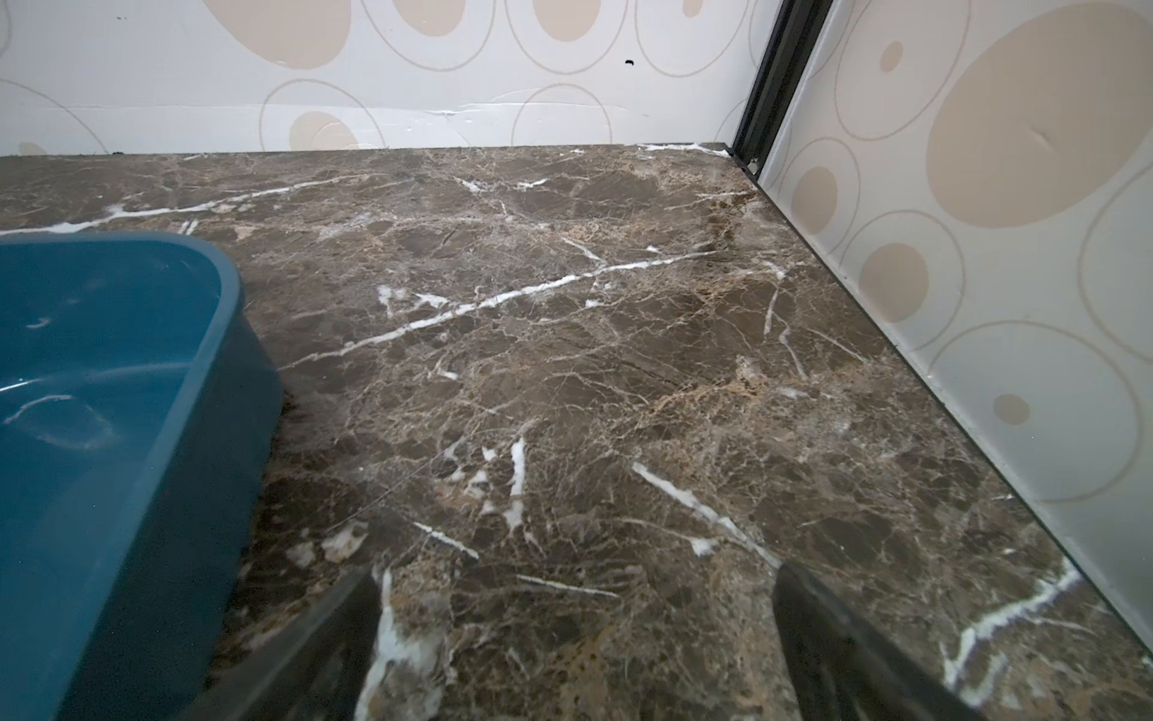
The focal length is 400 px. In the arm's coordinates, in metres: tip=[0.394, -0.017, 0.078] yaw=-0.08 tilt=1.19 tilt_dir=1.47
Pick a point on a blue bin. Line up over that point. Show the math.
Blue bin: pixel (142, 384)
Going straight down, the gripper lands at: (562, 638)
Error right in the picture ≈ -0.196 m
Error up in the picture ≈ 0.091 m
Picture right, in the arm's axes = (cos(yaw), sin(yaw)) = (cos(-0.08), sin(-0.08)) = (0.997, -0.080)
Picture up, in the arm's axes = (-sin(yaw), cos(yaw)) = (0.080, 0.997)
Move = error right × picture right + error up × picture up = -0.196 × (0.997, -0.080) + 0.091 × (0.080, 0.997) = (-0.188, 0.106) m
Target = tip + move = (0.394, -0.017) + (-0.188, 0.106) = (0.206, 0.089) m
Distance to move = √((-0.188)² + 0.106²) = 0.216 m
Lined up to begin with (within 0.02 m)? 0.216 ≥ 0.02, so no
